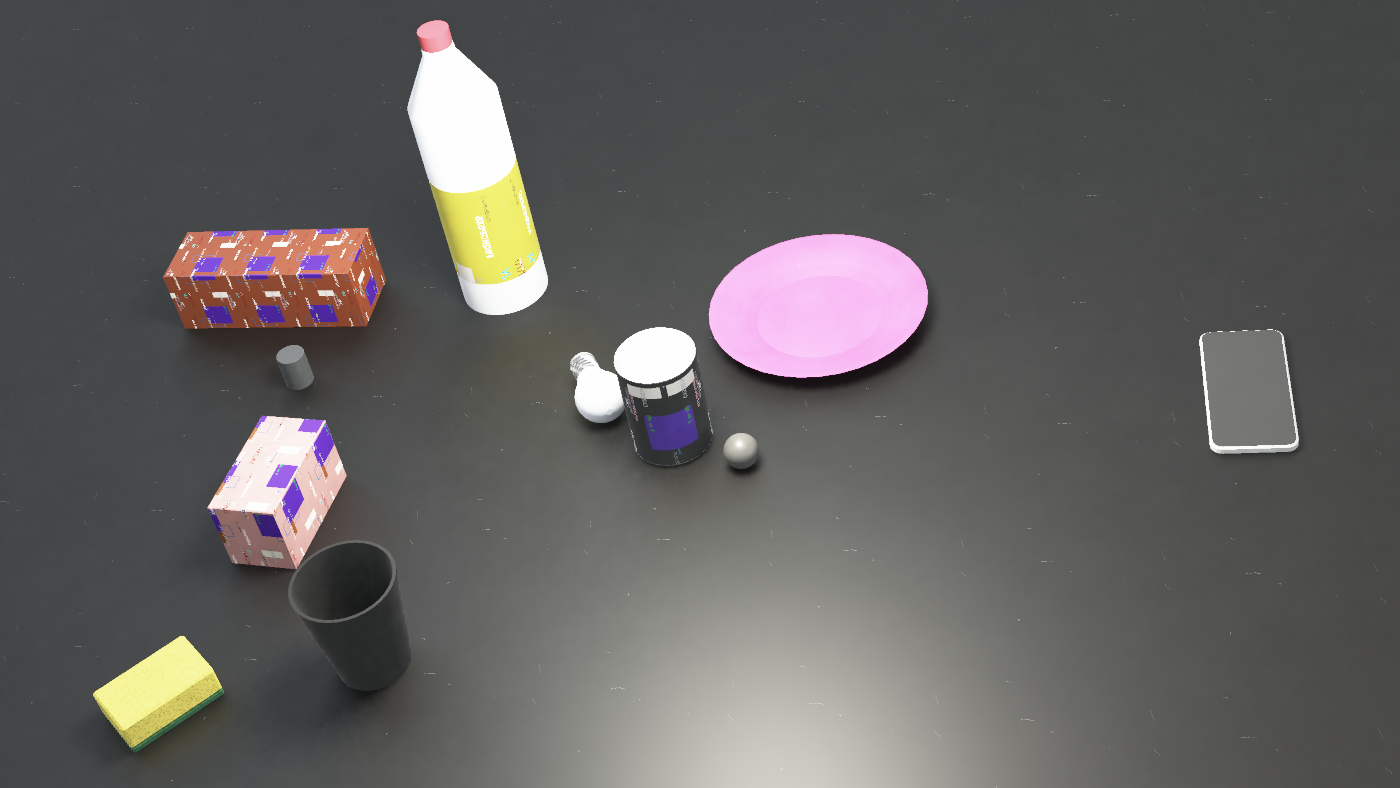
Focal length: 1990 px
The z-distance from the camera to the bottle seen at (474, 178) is 6.2 feet.
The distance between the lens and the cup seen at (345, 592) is 5.5 feet.
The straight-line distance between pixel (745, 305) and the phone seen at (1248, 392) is 1.6 feet.
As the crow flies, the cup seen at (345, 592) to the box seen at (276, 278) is 1.5 feet.
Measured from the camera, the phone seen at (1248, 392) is 5.8 feet away.
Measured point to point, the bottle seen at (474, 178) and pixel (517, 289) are 0.5 feet apart.
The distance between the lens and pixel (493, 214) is 6.3 feet.
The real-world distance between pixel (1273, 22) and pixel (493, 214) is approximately 2.9 feet.
